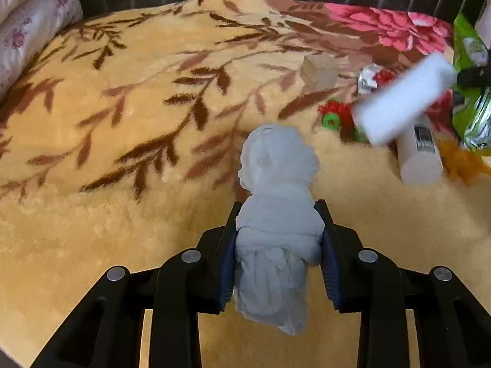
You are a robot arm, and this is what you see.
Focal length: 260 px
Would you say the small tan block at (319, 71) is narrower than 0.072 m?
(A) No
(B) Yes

(B)

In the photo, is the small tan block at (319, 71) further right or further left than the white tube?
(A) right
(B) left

(B)

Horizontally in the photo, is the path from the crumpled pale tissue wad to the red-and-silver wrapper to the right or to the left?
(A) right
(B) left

(A)

